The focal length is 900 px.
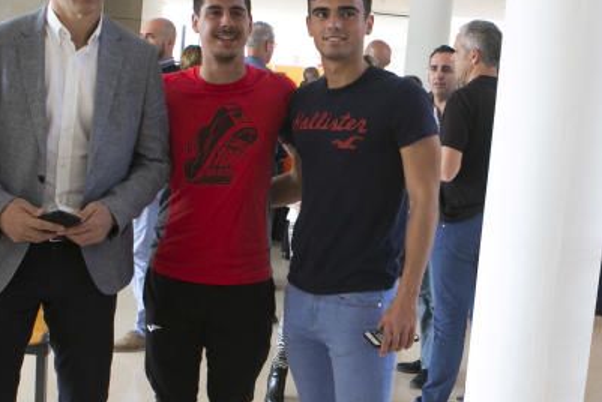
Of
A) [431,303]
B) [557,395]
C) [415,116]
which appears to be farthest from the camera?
[431,303]

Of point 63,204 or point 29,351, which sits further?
point 29,351

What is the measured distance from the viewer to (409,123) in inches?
98.5

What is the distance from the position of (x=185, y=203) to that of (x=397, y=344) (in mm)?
754

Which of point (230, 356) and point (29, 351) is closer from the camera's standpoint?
point (230, 356)

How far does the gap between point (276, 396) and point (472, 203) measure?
1.31 metres

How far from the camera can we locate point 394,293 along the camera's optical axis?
8.57ft

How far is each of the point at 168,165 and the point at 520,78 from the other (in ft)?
5.02

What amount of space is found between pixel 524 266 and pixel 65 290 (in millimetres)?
1815

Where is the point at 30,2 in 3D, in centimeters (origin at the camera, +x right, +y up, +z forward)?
(-414, 307, 1475)

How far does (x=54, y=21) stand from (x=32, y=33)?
0.07 meters

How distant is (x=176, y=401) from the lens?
2.81m

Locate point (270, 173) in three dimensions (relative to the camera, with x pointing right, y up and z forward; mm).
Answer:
(-86, 83, 2787)

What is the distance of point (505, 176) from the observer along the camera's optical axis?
359cm

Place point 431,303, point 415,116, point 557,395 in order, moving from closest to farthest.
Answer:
point 415,116 → point 557,395 → point 431,303

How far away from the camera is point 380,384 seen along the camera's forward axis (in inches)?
98.2

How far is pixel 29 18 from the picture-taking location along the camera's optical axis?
2.61 meters

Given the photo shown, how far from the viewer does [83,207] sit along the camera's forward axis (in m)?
2.56

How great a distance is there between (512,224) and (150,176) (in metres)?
1.58

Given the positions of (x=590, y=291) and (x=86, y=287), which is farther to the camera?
(x=590, y=291)

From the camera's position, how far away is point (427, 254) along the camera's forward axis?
251cm

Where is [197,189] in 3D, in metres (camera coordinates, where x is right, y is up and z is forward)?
(-0.29, 0.03, 2.69)

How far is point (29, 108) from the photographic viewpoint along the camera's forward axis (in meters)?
2.56
